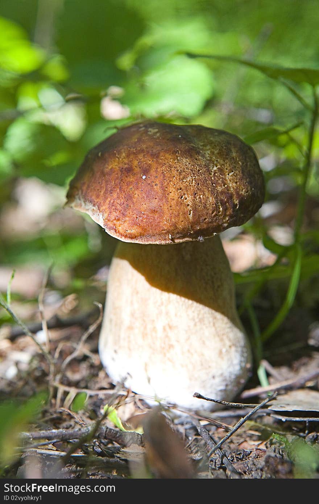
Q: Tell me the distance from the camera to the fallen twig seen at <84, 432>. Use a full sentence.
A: From the lens, the fallen twig seen at <84, 432> is about 211 millimeters away.
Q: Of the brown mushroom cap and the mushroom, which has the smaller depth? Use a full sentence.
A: Comparing how far the brown mushroom cap and the mushroom are from the camera, the nearer is the brown mushroom cap.
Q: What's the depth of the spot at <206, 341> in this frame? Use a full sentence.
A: The depth of the spot at <206, 341> is 246 millimeters.
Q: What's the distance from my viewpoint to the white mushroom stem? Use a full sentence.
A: The white mushroom stem sits 243 millimeters from the camera.
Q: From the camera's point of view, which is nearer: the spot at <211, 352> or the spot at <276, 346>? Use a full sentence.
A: From the camera's viewpoint, the closer of the spot at <211, 352> and the spot at <276, 346> is the spot at <211, 352>.
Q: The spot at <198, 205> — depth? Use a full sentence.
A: The spot at <198, 205> lies at roughly 210 millimeters from the camera.
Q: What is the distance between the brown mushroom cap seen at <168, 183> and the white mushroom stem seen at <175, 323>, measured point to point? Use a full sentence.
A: Measured in 3D, the distance from the brown mushroom cap seen at <168, 183> to the white mushroom stem seen at <175, 323> is 71 millimeters.
